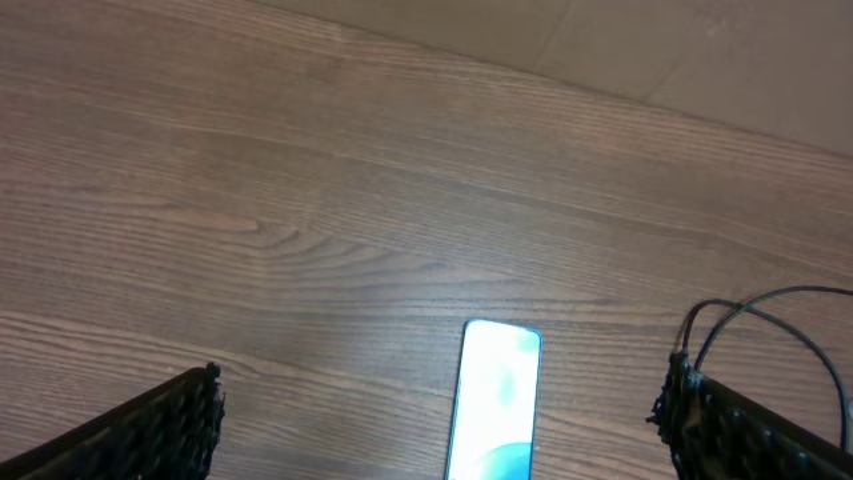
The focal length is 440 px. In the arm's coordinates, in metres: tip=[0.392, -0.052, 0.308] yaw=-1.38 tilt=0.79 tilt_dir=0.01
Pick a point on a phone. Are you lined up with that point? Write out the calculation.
Phone: pixel (489, 455)
Where the gripper would land if lowered straight down: (364, 386)
Offset right in the image ≈ 0.113 m
Offset up in the image ≈ -0.058 m
Image right, in the arm's axes = (cos(yaw), sin(yaw)) = (cos(-1.38), sin(-1.38)) = (0.190, -0.982)
Image up, in the arm's axes = (-sin(yaw), cos(yaw)) = (0.982, 0.190)
Move = offset right · image right + offset up · image up = 0.113 · (0.190, -0.982) + (-0.058) · (0.982, 0.190) = (-0.035, -0.122) m
New position = tip + move = (0.392, -0.052) + (-0.035, -0.122) = (0.357, -0.174) m
Distance to move = √((-0.035)² + (-0.122)²) = 0.127 m
Lined up (within 0.02 m)? 0.127 ≥ 0.02, so no
